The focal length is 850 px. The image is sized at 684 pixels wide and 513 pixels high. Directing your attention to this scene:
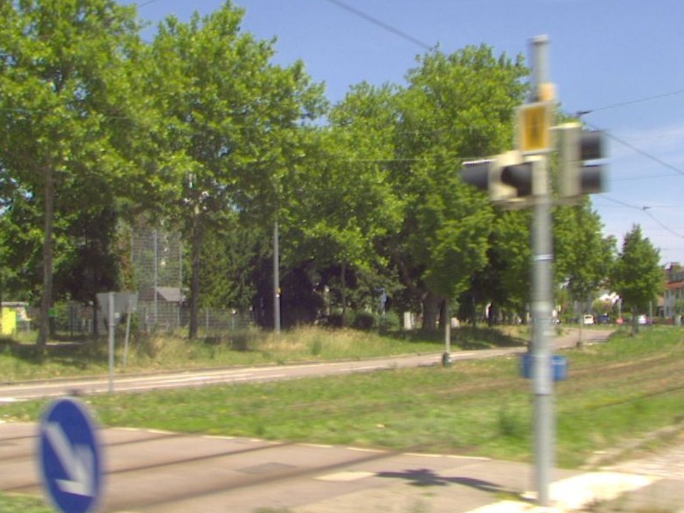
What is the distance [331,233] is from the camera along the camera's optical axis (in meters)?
42.2

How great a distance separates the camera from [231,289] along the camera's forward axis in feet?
171

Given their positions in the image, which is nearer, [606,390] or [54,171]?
[606,390]

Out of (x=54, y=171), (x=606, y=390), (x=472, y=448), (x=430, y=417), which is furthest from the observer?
(x=54, y=171)

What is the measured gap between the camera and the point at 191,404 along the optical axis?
48.7 ft

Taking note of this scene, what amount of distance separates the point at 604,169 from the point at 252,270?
44.8m

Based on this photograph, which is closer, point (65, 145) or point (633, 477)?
point (633, 477)

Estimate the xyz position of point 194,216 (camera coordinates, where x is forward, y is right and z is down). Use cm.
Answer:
(3584, -628, -164)

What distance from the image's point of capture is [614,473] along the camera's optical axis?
8939 millimetres

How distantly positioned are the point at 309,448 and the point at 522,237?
918 inches

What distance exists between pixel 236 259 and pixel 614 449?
1665 inches

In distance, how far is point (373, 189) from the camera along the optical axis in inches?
1749

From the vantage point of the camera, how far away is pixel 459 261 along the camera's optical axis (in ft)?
84.5

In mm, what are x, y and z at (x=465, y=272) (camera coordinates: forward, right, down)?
(26562, 3685, 506)

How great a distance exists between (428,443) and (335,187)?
109ft

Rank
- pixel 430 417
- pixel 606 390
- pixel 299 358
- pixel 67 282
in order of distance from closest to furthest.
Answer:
pixel 430 417, pixel 606 390, pixel 299 358, pixel 67 282

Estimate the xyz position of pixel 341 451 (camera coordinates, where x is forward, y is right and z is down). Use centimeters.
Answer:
(1020, -1, 226)

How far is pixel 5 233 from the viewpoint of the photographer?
124ft

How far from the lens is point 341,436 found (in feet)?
36.6

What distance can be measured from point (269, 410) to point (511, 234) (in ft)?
62.7

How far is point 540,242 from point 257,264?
25.2 metres

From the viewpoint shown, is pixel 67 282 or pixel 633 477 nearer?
pixel 633 477

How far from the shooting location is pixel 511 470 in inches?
352
